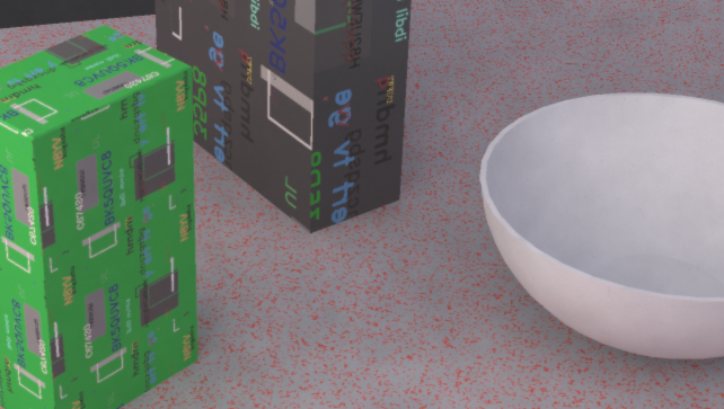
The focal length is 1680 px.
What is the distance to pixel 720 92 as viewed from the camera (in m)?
1.095

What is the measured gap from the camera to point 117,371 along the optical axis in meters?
0.792

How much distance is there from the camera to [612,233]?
934mm

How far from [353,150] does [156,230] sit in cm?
18.4

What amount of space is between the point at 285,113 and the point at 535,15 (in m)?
0.321

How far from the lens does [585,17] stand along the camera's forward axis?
1182mm

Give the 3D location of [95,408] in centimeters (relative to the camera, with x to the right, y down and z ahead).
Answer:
(-12.6, 9.6, 78.9)

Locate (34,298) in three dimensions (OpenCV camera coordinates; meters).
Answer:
(-0.145, 0.041, 0.740)

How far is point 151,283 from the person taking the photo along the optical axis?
0.786 metres

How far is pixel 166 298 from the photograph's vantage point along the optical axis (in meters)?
0.798

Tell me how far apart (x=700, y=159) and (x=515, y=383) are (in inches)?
7.61

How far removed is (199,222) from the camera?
3.097 ft

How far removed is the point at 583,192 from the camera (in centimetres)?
93.6

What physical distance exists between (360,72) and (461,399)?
0.192 meters

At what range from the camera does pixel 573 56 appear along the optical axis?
1130 millimetres

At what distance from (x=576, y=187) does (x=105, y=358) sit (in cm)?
29.6

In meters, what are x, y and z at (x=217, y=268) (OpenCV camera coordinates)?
(-0.078, 0.035, 0.906)
